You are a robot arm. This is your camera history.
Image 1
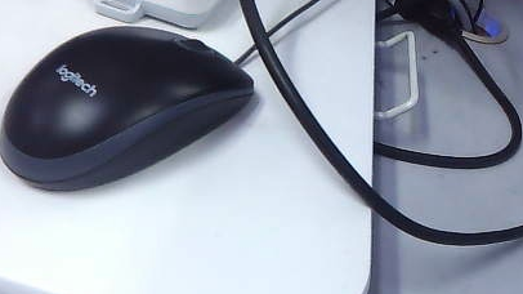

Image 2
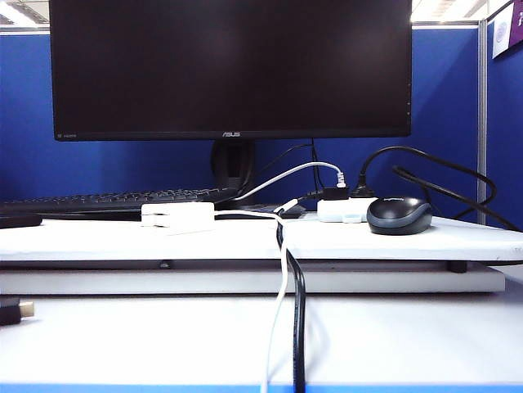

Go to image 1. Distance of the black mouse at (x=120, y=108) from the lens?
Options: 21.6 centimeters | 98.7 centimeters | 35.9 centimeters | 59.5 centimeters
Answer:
21.6 centimeters
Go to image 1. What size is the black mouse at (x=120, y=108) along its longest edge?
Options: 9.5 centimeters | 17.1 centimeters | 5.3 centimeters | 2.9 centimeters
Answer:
9.5 centimeters
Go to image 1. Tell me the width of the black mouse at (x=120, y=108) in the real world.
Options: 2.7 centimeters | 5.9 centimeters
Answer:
5.9 centimeters
